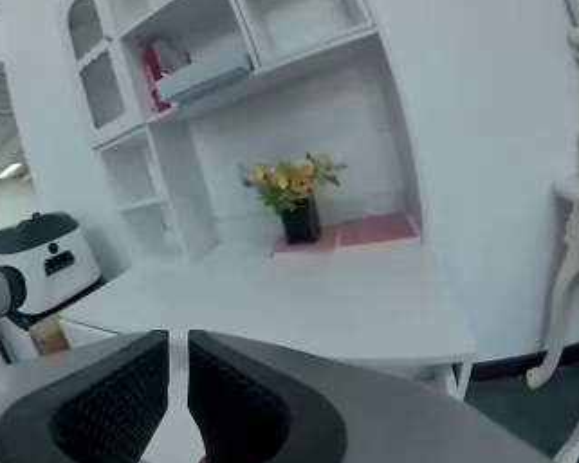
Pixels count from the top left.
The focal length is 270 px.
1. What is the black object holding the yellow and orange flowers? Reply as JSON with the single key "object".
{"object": "vase"}
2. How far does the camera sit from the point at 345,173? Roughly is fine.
Estimated at 906 mm.
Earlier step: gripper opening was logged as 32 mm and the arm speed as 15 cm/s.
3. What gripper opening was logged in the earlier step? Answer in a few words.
32 mm
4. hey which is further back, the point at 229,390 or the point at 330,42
Farther: the point at 330,42
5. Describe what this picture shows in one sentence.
A gripper's two dark fingers point toward a white desk with shelves above it, where yellow and orange flowers in a black vase stand by some flat pinkish-red items, with a white and black appliance off to the left.
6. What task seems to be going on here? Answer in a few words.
Unclear; the gripper is facing a desk
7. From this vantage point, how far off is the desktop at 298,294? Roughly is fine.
Looks like 620 mm.
